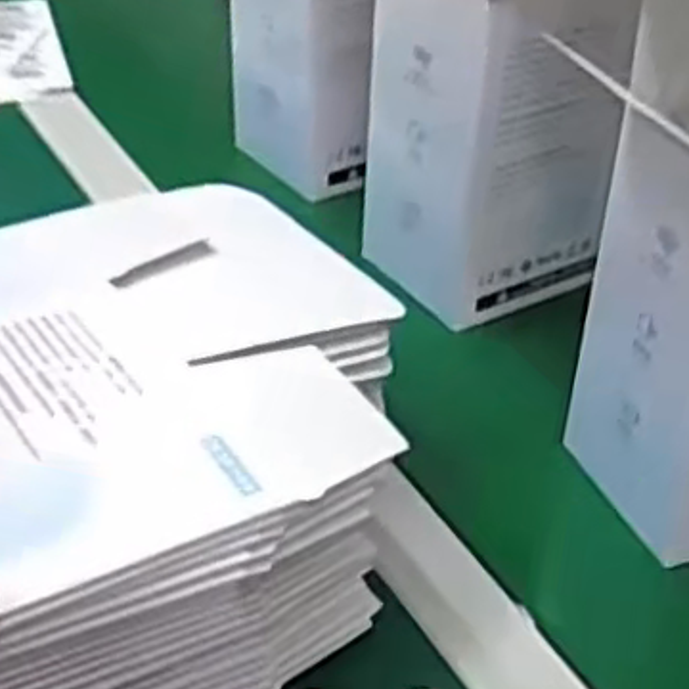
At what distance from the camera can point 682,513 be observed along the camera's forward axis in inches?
19.63

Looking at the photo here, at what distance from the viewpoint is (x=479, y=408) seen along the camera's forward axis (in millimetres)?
688

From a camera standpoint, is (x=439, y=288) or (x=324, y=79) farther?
(x=324, y=79)

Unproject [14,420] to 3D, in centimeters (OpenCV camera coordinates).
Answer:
(-11.5, 2.7, 42.2)

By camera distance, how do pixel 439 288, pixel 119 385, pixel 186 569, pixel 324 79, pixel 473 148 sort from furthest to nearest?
pixel 324 79, pixel 439 288, pixel 473 148, pixel 119 385, pixel 186 569

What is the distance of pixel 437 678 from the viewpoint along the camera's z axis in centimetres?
45.2

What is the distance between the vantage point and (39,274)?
0.516m

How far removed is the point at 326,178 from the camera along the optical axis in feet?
2.495

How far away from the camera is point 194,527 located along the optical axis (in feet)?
1.264

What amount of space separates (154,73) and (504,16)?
105.0 cm

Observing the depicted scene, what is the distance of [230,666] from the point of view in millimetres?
418

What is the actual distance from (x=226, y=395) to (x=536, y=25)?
267mm

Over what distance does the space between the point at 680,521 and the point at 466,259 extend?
0.195m

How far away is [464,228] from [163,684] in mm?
309

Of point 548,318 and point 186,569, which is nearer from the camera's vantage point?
point 186,569

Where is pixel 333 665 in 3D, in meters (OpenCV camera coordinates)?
(-0.004, 0.125, 0.453)

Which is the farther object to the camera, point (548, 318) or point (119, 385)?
point (548, 318)

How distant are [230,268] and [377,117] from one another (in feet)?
0.570

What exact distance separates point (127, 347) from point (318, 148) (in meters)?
0.320

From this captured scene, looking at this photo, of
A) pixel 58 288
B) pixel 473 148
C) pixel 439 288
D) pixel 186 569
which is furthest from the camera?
pixel 439 288

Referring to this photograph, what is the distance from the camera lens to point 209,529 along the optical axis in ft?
1.266

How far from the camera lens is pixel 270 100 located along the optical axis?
2.506 ft

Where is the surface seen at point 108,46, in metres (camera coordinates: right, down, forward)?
(-0.292, -0.368, 1.533)
